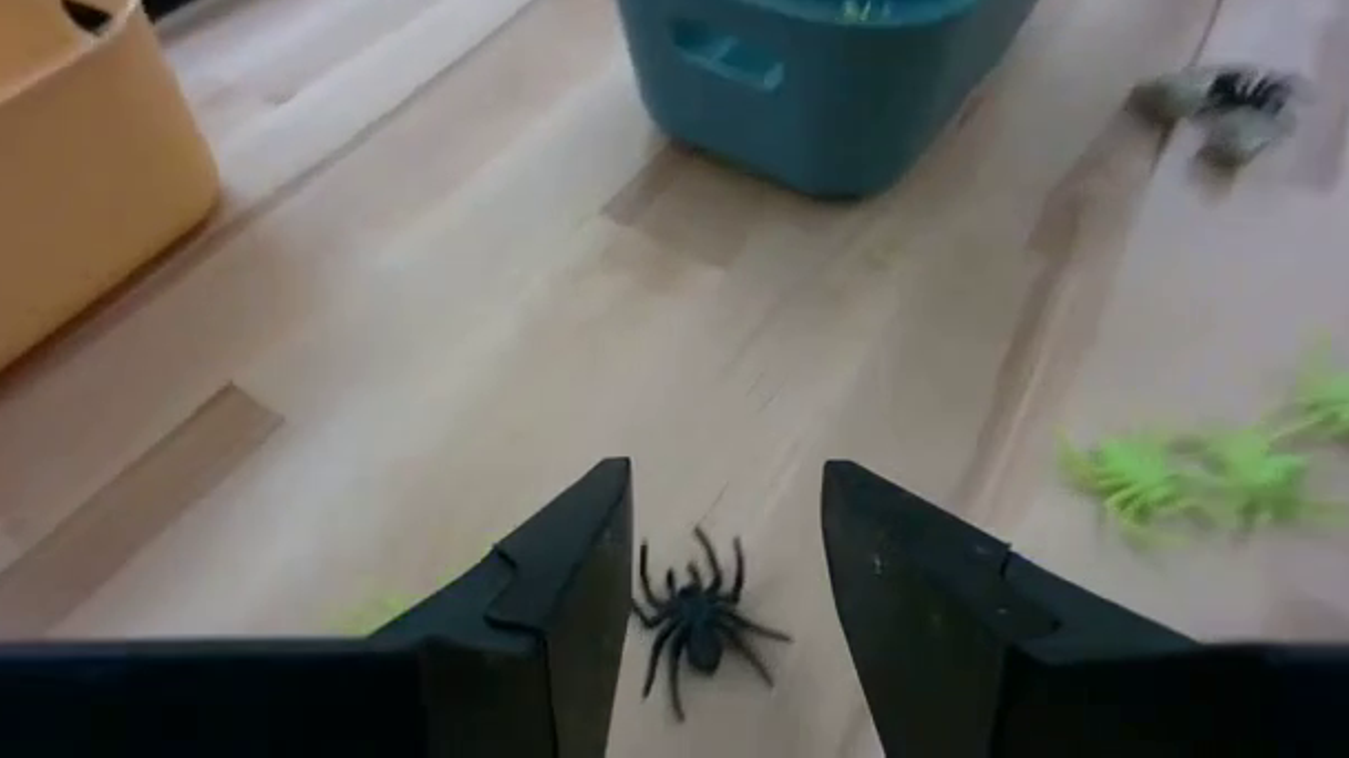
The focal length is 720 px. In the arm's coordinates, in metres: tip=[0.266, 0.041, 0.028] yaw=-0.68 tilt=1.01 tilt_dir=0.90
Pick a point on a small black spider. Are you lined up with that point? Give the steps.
Small black spider: at (696, 621)
Where the gripper would land, going straight down: (720, 587)
Error right in the image ~ -0.004 m
Error up in the image ~ -0.007 m
Image right, in the arm's axes = (cos(yaw), sin(yaw)) = (cos(-0.68), sin(-0.68)) = (0.778, -0.629)
Image up, in the arm's axes = (-sin(yaw), cos(yaw)) = (0.629, 0.778)
Move = error right * image right + error up * image up = -0.004 * (0.778, -0.629) + (-0.007) * (0.629, 0.778) = (-0.008, -0.003) m
Target = tip + move = (0.266, 0.041) + (-0.008, -0.003) = (0.258, 0.038) m
Length of the move = sqrt((-0.008)**2 + (-0.003)**2) = 0.009 m
Lined up (within 0.02 m)? 0.009 < 0.02, so yes
